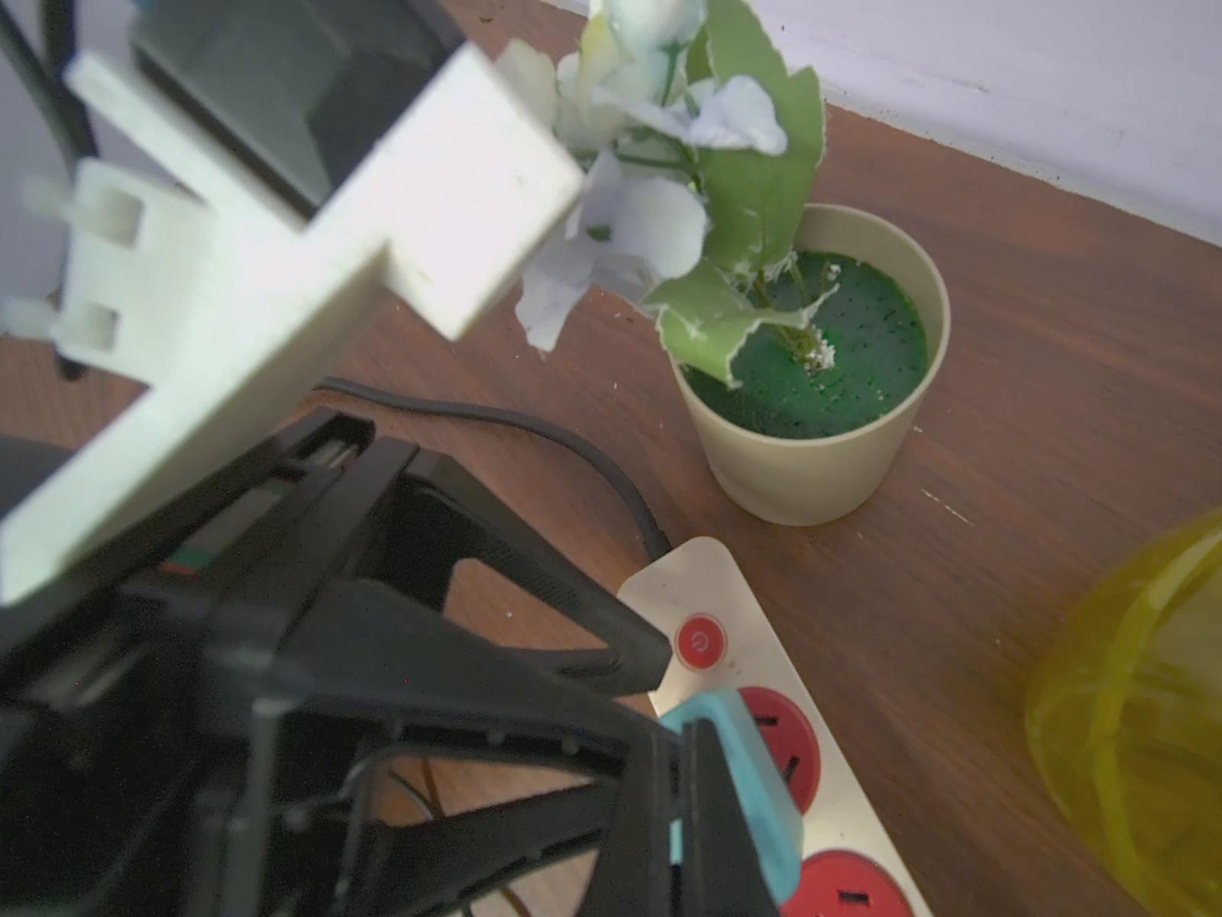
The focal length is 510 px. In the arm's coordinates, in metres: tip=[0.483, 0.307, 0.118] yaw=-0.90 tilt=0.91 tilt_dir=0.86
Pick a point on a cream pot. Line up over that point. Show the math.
Cream pot: at (816, 468)
Where the gripper would land: (719, 731)
Gap right in the picture ~ 0.040 m
Gap up in the picture ~ 0.071 m
Picture right, in the arm's axes = (cos(yaw), sin(yaw)) = (cos(-0.90), sin(-0.90)) = (0.622, -0.783)
Picture up, in the arm's axes = (-sin(yaw), cos(yaw)) = (0.783, 0.622)
Move = gap right * picture right + gap up * picture up = 0.040 * (0.622, -0.783) + 0.071 * (0.783, 0.622) = (0.080, 0.013) m
New position = tip + move = (0.483, 0.307) + (0.080, 0.013) = (0.563, 0.320) m
Distance to move = sqrt(0.080**2 + 0.013**2) = 0.081 m
Already lined up (within 0.02 m)? 0.081 >= 0.02, so no
